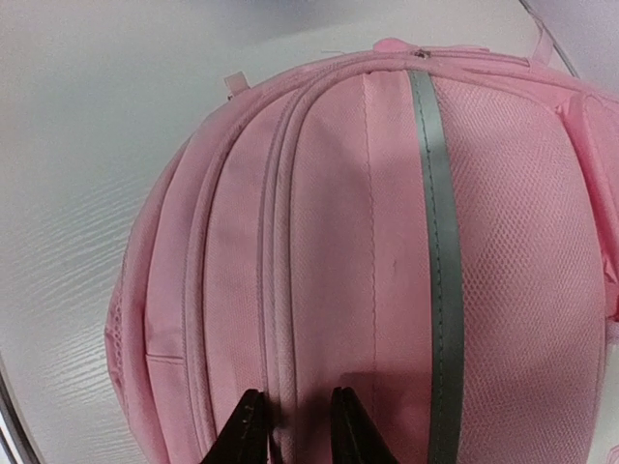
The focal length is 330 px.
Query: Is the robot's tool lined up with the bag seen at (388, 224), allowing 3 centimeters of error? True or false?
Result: False
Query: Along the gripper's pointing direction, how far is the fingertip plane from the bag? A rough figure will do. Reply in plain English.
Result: 3 centimeters forward.
